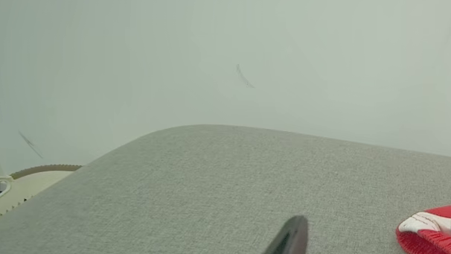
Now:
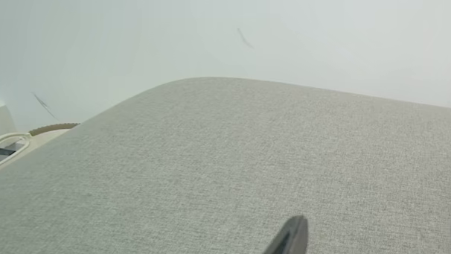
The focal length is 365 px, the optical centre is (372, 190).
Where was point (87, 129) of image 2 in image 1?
[47, 202]
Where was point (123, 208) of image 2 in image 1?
out of view
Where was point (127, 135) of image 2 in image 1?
[91, 216]
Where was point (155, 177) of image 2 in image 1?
out of view
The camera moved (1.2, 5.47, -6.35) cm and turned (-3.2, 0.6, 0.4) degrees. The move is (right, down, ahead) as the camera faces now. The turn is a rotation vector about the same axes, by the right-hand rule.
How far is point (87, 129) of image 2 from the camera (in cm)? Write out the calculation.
In image 1: (47, 202)
Lens distortion: too large to triangulate
Depth ≈ 34.2 cm
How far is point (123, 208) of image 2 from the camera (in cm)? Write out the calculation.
In image 1: out of view, so can't triangulate
Depth ≈ 23.9 cm
